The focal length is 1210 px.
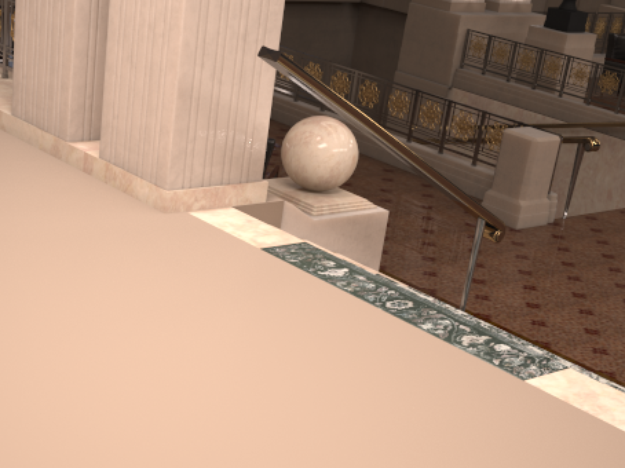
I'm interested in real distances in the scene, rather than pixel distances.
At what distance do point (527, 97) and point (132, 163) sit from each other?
1053cm

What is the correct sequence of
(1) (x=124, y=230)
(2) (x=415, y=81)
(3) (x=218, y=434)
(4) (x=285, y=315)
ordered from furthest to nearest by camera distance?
(2) (x=415, y=81) > (1) (x=124, y=230) > (4) (x=285, y=315) > (3) (x=218, y=434)

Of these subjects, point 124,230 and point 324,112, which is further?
point 324,112

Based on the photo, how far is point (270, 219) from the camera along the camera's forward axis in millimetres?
7405

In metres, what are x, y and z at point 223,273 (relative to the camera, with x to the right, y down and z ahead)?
(-0.44, 0.19, 6.04)

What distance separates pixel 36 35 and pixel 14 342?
3275 mm

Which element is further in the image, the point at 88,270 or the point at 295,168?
the point at 295,168

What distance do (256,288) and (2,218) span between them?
1.49 m

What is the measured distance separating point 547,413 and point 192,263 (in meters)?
2.03

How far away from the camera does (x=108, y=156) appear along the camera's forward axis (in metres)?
7.23

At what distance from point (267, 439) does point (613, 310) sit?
5.55 metres

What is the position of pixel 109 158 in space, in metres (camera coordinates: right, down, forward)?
(-1.20, -0.44, 7.24)

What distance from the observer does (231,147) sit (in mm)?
7062

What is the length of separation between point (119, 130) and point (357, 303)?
2.04 metres

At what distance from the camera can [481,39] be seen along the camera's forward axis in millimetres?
17374

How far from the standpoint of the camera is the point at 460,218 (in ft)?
36.9

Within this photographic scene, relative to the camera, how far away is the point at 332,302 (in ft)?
19.2

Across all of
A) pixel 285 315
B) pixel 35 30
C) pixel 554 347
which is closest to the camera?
pixel 285 315

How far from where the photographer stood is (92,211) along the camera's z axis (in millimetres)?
6711

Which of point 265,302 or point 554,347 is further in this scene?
point 554,347

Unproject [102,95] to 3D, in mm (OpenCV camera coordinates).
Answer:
(-1298, -844, 7625)

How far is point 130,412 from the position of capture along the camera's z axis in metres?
4.43

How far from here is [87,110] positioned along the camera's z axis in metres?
7.58
